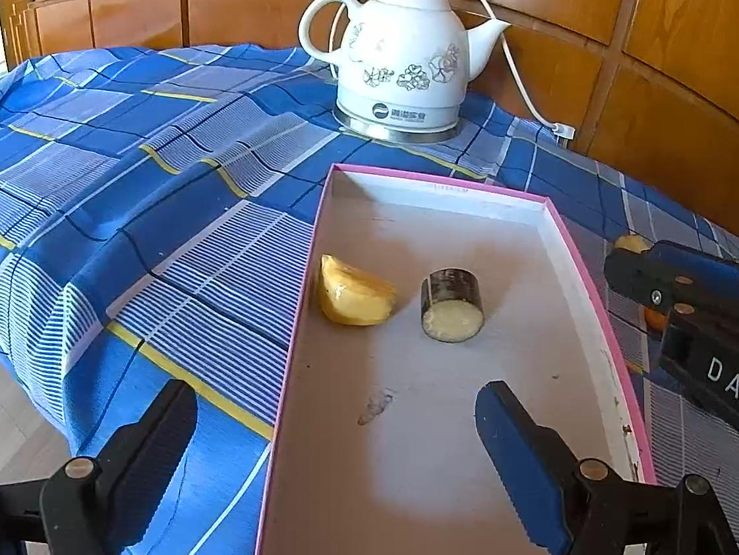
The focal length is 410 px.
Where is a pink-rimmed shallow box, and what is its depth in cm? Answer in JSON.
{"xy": [391, 534], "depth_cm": 15.1}
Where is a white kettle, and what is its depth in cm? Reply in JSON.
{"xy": [405, 60], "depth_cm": 36.4}
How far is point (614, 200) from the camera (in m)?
0.399
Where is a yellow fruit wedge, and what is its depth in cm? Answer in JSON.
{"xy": [351, 295], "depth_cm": 22.0}
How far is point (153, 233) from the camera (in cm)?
26.2
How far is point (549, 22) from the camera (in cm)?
42.4
